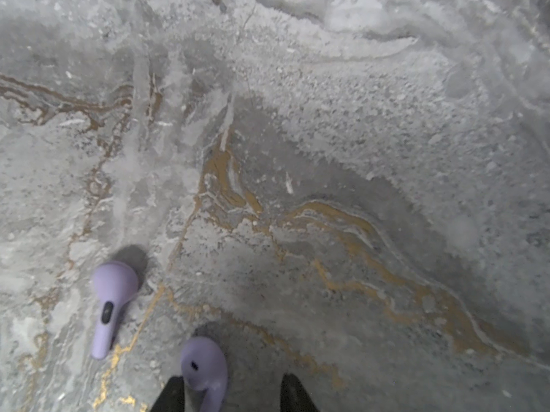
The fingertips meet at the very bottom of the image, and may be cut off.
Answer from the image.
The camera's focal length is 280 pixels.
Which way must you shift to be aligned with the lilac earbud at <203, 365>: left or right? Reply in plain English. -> Going by the photo, left.
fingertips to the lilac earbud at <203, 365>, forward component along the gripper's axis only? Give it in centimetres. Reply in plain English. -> Roughly 0.7 centimetres.
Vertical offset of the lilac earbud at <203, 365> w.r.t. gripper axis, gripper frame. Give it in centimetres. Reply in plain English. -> Move 0.4 centimetres up.
